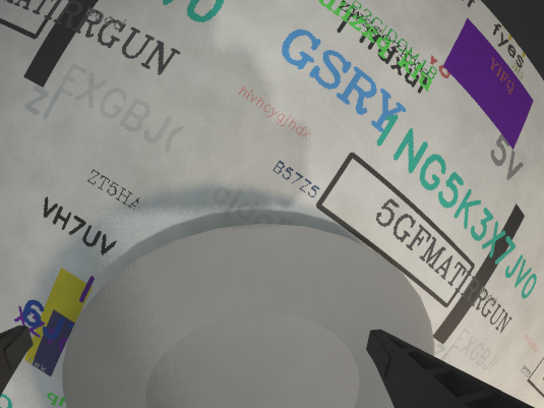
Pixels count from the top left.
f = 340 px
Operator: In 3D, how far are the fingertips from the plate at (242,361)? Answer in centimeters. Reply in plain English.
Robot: Around 11.1 cm, I'd say.
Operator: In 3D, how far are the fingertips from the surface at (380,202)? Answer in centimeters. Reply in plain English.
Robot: Around 13.7 cm, I'd say.
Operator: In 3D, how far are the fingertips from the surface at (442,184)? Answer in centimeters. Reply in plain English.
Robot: Around 17.4 cm, I'd say.
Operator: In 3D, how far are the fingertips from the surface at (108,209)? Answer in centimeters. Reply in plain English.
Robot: Around 10.6 cm, I'd say.
